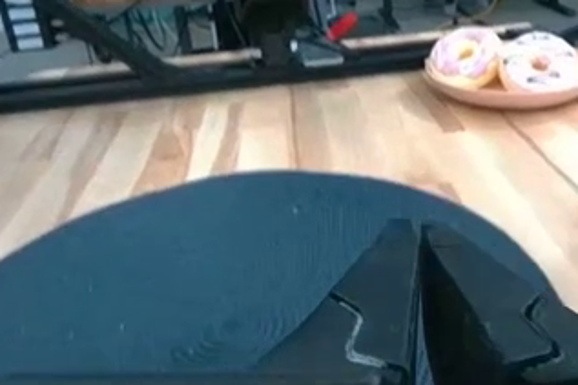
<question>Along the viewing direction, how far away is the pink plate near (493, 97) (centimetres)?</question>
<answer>60.7</answer>
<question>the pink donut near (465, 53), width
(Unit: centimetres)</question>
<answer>7.7</answer>
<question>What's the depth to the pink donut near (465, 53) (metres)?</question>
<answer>0.665</answer>
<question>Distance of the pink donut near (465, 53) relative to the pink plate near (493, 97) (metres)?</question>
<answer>0.081</answer>
